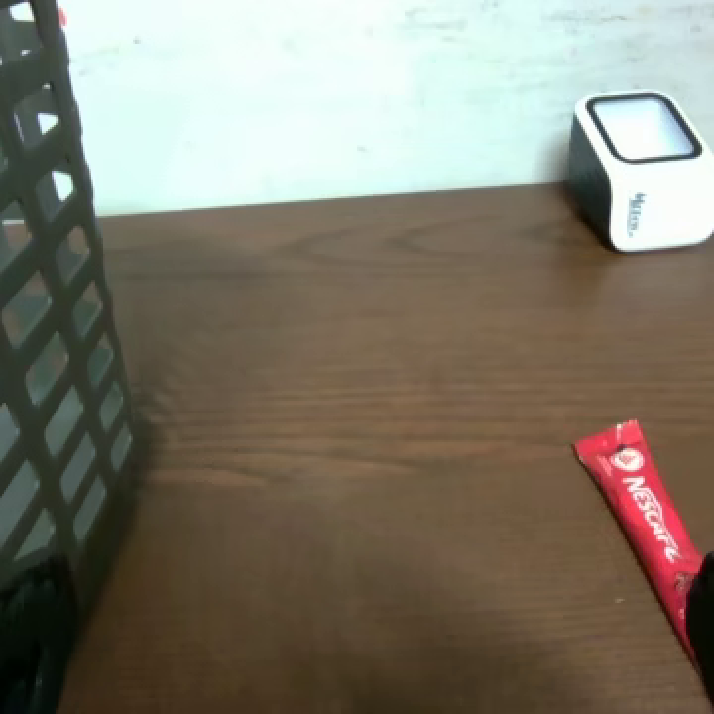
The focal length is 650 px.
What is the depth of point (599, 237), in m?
0.517
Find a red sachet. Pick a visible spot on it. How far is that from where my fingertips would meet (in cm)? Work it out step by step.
Where the fingertips would meet: at (370, 585), depth ~ 9.5 cm
Red sachet: at (613, 453), depth ~ 31.4 cm
Forward = object depth - fingertip depth = 31.4 - 9.5 = 21.9 cm
Right of the fingertips ~ 11.6 cm
Down from the fingertips ~ 1.3 cm
Total distance = sqrt(forward**2 + right**2 + down**2) = sqrt(21.9**2 + 11.6**2 + 1.3**2) = 24.8 cm
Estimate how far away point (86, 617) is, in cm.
26.5
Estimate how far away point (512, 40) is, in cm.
52.9
